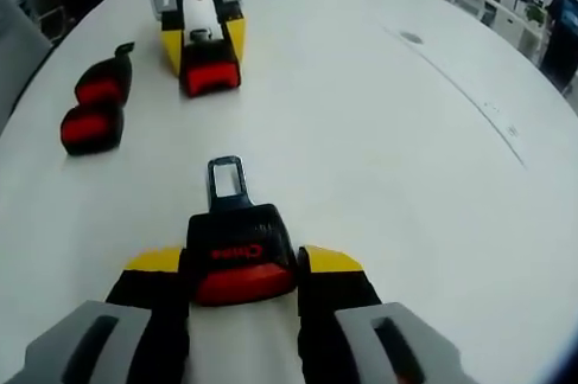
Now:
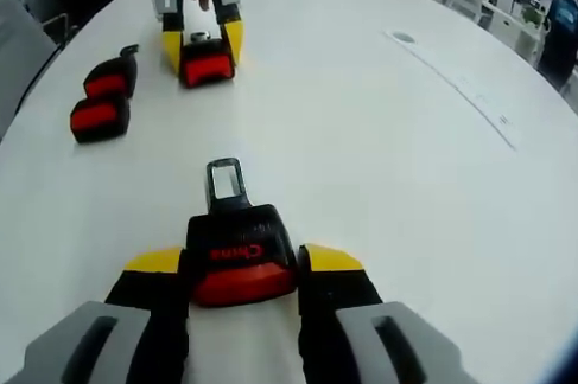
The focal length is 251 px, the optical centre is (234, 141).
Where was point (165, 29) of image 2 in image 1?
[164, 28]
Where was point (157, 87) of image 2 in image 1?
[155, 88]
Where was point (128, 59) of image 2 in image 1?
[123, 60]
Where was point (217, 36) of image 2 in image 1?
[219, 35]
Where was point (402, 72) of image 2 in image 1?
[411, 77]
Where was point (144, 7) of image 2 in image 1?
[141, 4]
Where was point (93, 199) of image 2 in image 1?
[87, 217]
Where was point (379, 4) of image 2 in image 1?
[385, 0]
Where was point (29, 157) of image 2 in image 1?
[22, 166]
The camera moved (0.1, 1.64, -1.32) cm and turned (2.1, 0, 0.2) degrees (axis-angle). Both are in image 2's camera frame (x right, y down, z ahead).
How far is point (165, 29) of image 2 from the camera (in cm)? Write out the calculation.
Match in image 1: (164, 28)
Lens distortion: too large to triangulate
Depth by eye ≈ 24.1 cm
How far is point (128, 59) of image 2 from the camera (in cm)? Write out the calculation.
Match in image 1: (123, 60)
Lens distortion: too large to triangulate
Depth by eye ≈ 25.0 cm
